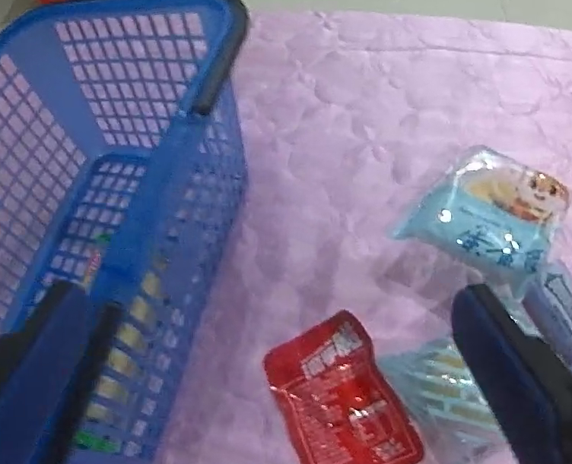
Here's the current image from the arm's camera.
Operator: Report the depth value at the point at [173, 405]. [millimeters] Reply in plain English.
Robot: Looking through the camera, the point at [173, 405] is about 243 mm away.
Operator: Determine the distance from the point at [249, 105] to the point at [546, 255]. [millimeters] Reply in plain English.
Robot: The straight-line distance between the point at [249, 105] and the point at [546, 255] is 241 mm.
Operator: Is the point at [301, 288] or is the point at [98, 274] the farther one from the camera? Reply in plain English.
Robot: Of the point at [301, 288] and the point at [98, 274], the more remote from the camera is the point at [301, 288].
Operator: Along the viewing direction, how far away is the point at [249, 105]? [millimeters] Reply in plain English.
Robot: The depth of the point at [249, 105] is 352 mm.
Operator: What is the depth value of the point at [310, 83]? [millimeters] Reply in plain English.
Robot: The camera depth at the point at [310, 83] is 357 mm.
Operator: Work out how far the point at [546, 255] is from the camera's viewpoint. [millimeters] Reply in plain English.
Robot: The range from the camera to the point at [546, 255] is 217 mm.
